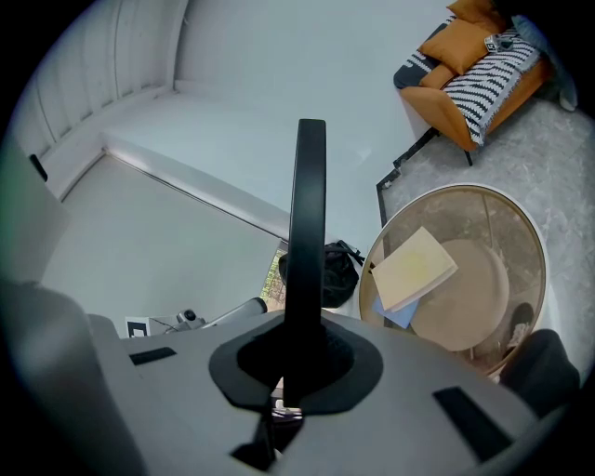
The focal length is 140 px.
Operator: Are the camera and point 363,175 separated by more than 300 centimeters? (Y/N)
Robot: N
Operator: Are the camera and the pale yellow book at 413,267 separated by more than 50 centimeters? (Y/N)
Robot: N
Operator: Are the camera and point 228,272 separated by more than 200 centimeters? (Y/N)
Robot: N
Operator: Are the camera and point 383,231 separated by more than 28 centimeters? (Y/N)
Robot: Y
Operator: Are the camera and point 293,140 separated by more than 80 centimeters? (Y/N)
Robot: Y
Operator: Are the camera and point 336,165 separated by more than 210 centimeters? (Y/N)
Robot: N
